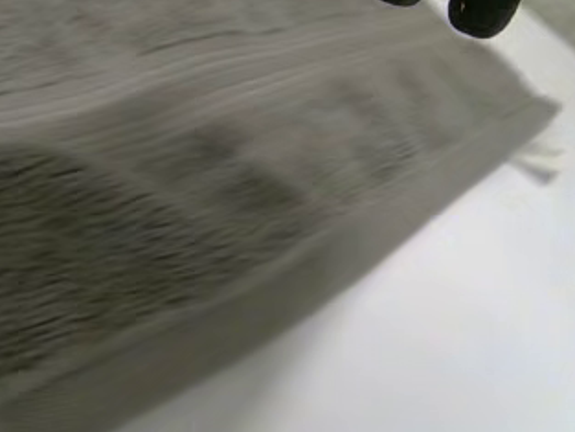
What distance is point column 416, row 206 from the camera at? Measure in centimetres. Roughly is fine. Roughly 29 centimetres.
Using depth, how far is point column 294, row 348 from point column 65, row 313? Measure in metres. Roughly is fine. About 0.07 metres apart.
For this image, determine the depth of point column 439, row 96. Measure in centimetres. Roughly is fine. About 37 centimetres from the camera.
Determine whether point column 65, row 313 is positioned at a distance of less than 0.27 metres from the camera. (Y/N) Y
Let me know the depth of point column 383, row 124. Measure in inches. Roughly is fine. That's 13 inches.
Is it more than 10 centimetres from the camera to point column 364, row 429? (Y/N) Y
